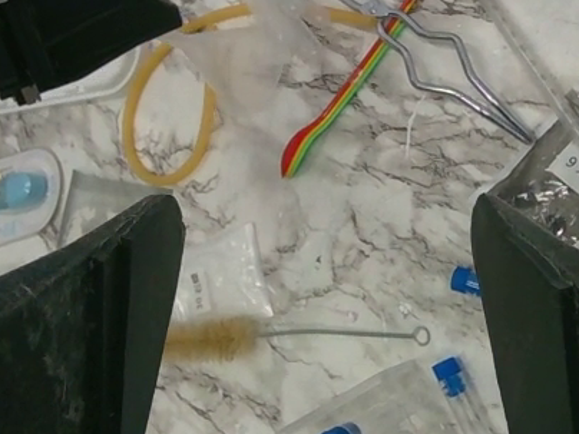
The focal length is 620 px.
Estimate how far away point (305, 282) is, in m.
0.372
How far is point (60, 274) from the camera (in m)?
0.095
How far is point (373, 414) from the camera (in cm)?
33.7
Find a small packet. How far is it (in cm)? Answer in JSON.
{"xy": [222, 282], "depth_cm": 39.7}
